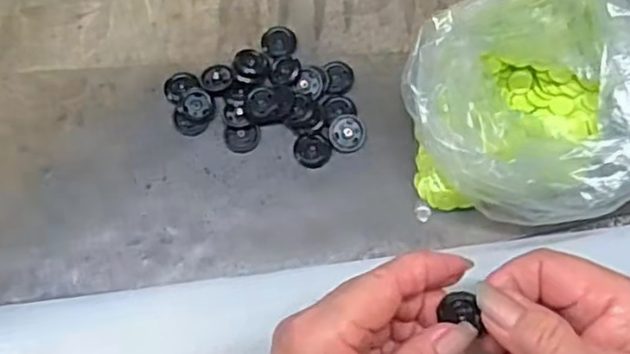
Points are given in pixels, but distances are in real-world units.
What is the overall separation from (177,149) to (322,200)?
0.085 meters

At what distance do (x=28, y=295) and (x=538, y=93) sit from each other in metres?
0.293

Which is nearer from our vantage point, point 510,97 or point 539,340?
point 539,340

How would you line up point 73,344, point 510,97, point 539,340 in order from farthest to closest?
1. point 510,97
2. point 73,344
3. point 539,340

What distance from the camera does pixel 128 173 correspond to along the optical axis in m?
0.359

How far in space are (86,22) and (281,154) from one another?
0.475 feet

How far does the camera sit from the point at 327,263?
0.345 metres

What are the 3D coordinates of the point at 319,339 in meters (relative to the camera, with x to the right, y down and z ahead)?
(0.001, 0.059, 0.244)

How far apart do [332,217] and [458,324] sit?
10.4 cm

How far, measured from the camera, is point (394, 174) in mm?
361

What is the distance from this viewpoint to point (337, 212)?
35.5 cm

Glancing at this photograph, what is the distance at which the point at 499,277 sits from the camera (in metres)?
0.277

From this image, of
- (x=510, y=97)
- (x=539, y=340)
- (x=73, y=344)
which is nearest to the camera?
(x=539, y=340)

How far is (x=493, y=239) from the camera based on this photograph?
1.151 ft

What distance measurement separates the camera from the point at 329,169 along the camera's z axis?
0.363 meters

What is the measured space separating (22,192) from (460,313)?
0.238 meters

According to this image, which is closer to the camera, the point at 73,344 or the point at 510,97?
the point at 73,344

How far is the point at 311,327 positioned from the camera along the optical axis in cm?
24.9

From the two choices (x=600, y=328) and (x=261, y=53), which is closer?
(x=600, y=328)

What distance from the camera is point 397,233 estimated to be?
0.351m

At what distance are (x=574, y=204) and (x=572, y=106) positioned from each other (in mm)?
70

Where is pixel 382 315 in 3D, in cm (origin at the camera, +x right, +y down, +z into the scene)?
(2.5, 5.2, 25.4)

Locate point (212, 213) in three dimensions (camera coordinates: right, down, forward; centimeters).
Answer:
(-5.5, 1.9, 35.4)
